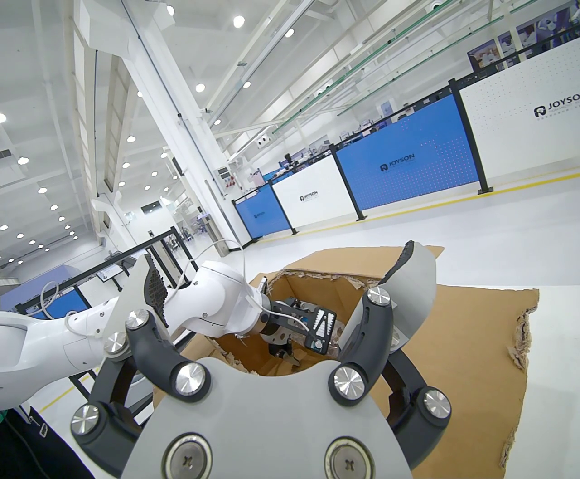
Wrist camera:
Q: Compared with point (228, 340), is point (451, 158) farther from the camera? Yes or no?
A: Yes.
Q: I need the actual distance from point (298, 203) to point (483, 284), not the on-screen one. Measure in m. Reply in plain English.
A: Taking depth into account, point (298, 203) and point (483, 284) are 2.96 meters apart.
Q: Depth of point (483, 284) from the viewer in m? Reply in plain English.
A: From the lens, point (483, 284) is about 1.19 meters away.
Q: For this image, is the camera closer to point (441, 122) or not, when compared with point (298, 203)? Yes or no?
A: Yes.
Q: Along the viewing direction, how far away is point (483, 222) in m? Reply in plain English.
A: In camera coordinates, point (483, 222) has a depth of 1.71 meters.
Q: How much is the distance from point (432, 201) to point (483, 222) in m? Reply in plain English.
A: The 3D distance between point (432, 201) and point (483, 222) comes to 0.97 meters.
